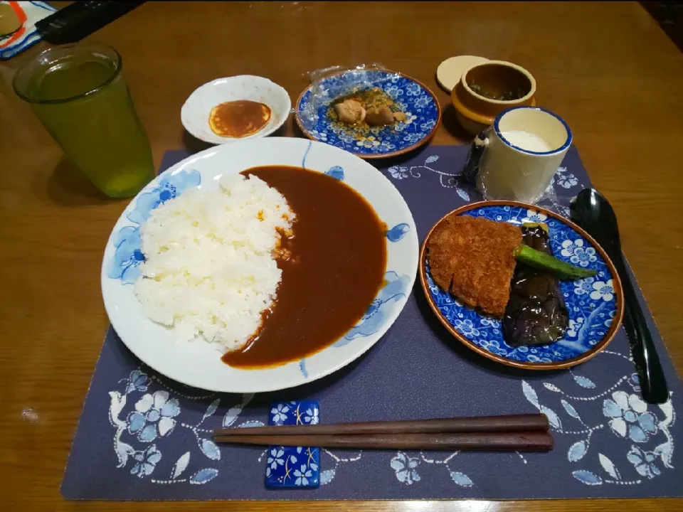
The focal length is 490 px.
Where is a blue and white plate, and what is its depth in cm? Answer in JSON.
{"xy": [203, 353], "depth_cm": 32.4}
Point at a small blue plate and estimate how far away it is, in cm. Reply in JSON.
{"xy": [578, 295], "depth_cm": 36.0}
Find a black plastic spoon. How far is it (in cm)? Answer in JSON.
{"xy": [634, 316], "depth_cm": 34.9}
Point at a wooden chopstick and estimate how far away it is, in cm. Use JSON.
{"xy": [405, 441], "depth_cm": 30.3}
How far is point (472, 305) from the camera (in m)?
0.351
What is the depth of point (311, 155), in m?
0.431
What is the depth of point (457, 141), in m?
0.487
